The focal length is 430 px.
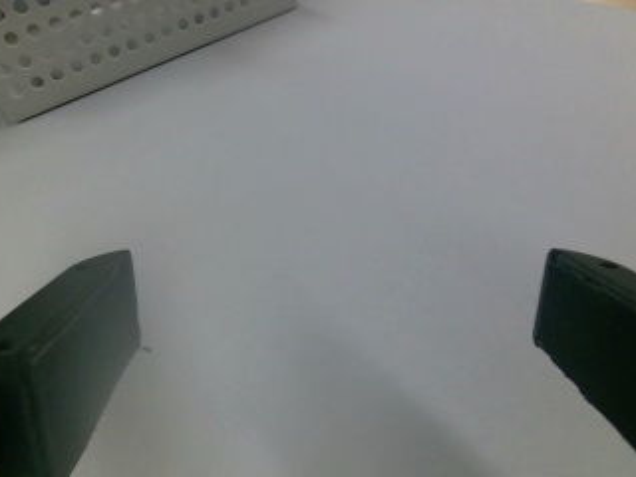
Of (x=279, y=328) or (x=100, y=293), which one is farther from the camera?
(x=279, y=328)

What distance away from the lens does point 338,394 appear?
15.1cm

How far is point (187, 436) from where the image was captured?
14.5cm

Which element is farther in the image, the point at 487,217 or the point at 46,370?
the point at 487,217

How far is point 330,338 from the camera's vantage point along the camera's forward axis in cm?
16.6

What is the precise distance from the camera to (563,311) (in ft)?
0.283

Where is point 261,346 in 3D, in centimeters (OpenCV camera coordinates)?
(-2.2, 4.2, 16.6)

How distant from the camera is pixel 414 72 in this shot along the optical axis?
0.969 ft

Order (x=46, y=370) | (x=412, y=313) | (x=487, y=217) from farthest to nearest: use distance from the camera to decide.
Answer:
(x=487, y=217) > (x=412, y=313) > (x=46, y=370)

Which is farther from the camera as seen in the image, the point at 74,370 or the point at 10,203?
the point at 10,203

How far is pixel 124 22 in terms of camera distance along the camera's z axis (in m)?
0.310

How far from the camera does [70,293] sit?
0.225 ft

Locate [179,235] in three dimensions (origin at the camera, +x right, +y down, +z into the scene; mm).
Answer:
(-69, -1, 211)

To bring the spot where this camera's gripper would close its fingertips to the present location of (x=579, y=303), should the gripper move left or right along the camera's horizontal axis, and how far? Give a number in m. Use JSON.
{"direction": "right", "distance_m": 0.045}

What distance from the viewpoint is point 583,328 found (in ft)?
0.268

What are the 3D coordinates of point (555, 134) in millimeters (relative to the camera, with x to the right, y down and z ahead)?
(126, -55, 235)

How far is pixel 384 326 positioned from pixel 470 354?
0.103 feet

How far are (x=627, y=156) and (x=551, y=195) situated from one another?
0.050 meters

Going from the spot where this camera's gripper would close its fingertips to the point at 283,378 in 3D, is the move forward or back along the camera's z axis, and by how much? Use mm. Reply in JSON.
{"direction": "forward", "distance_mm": 44}

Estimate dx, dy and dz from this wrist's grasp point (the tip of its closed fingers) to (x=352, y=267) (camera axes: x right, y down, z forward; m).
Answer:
(0.012, 0.004, 0.075)

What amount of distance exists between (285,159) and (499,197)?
113mm

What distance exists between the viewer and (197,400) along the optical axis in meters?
0.153

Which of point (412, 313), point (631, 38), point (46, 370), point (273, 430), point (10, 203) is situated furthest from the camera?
point (631, 38)

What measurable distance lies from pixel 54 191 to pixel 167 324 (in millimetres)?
132

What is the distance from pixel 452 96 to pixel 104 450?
0.844 ft

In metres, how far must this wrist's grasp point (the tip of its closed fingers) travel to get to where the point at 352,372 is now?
0.059

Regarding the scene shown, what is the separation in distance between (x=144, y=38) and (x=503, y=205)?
11.32 inches
